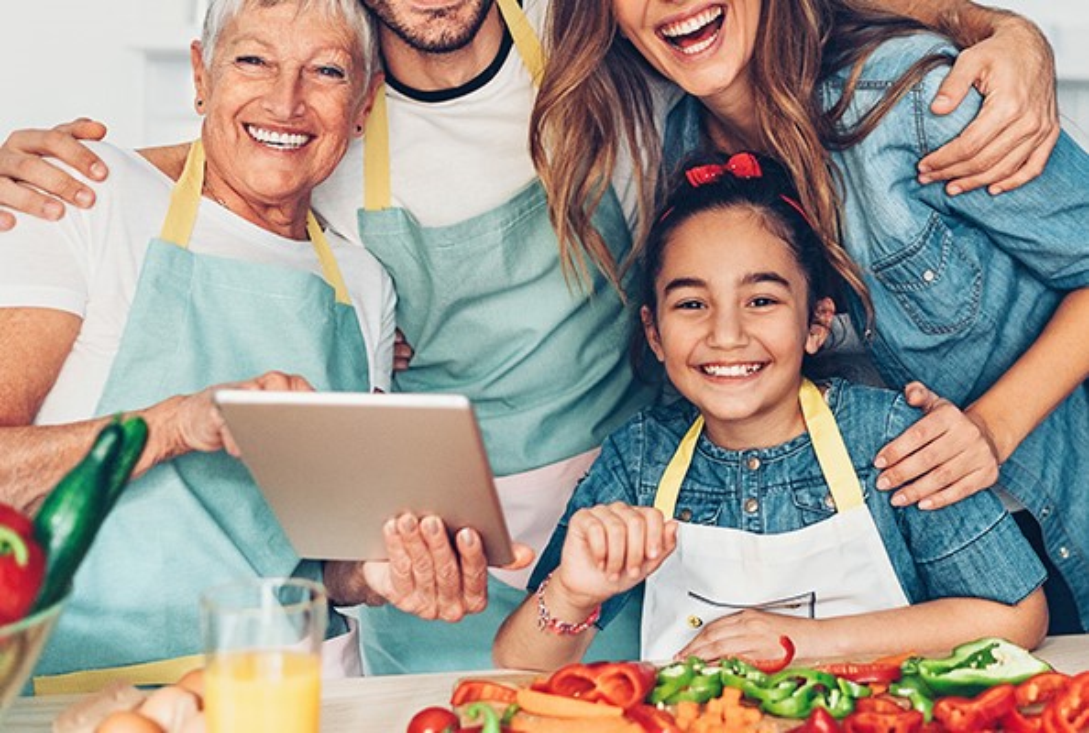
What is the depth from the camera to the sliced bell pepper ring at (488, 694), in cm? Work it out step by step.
Edges: (452, 693), (517, 691)
Physical size across the view ≈ 5.7 cm
Size in the image = √((517 - 452)² + (693 - 691)²) = 65 px
Focal length ≈ 1380 px
Distance = focal length × physical size / size in the image = 1380 × 5.7 / 65 = 121.0 cm
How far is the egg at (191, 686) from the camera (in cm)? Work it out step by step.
Edges: (202, 668), (202, 709)
Physical size across the view ≈ 3.3 cm
Size in the image = 709 - 668 = 41 px
Distance = focal length × physical size / size in the image = 1380 × 3.3 / 41 = 111.1 cm
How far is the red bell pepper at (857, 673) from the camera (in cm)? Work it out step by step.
Edges: (823, 668), (901, 668)
Physical size across the view ≈ 7.0 cm
Size in the image = 901 - 823 = 78 px
Distance = focal length × physical size / size in the image = 1380 × 7.0 / 78 = 123.8 cm
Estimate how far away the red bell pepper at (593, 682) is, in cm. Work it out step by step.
Edges: (531, 685), (654, 685)
Physical size across the view ≈ 10.5 cm
Size in the image = 654 - 531 = 123 px
Distance = focal length × physical size / size in the image = 1380 × 10.5 / 123 = 117.8 cm
